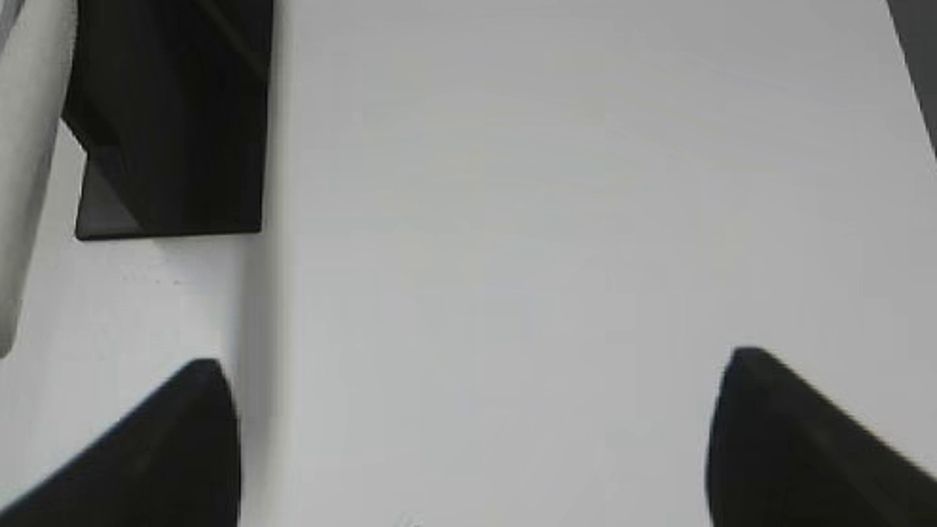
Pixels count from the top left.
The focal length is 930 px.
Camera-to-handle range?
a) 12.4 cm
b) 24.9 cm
b) 24.9 cm

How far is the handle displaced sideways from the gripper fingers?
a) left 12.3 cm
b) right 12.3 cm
a) left 12.3 cm

